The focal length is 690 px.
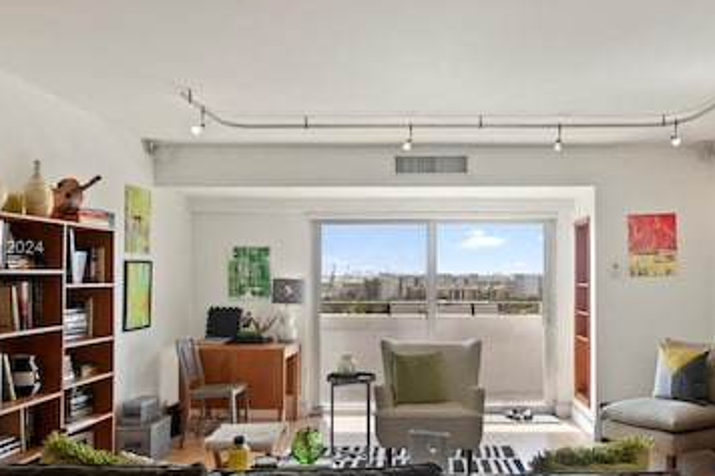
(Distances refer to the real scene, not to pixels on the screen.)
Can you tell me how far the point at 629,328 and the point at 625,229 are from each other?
0.86 meters

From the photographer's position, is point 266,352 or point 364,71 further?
point 266,352

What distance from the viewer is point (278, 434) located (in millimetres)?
4370

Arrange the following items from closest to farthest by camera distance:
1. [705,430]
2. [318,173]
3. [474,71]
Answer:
[474,71] < [705,430] < [318,173]

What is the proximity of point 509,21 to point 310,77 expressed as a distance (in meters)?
1.38

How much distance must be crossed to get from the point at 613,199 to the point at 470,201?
154 centimetres

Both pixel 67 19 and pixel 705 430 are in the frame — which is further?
pixel 705 430

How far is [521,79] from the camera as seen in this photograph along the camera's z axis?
400 cm

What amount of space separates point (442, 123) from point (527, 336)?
2884 millimetres

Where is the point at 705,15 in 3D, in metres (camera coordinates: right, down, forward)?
(1.56, -1.00, 2.94)

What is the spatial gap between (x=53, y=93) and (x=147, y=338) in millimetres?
2318

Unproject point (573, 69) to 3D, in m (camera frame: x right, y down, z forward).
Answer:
(1.22, -0.95, 3.79)

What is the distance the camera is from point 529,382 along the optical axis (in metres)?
6.99

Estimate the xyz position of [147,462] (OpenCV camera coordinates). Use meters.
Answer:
(-0.68, 0.74, 2.33)

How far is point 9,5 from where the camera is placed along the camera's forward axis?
3145mm

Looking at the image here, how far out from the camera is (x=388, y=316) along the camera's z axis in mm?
7117

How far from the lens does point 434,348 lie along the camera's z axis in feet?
17.7

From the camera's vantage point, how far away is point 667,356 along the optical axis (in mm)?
5178

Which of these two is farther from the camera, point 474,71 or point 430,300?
point 430,300

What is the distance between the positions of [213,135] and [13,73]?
1787 millimetres

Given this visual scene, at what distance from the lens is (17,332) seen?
12.6 ft

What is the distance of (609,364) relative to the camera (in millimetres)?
5746

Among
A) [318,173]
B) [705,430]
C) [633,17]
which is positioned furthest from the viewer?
[318,173]
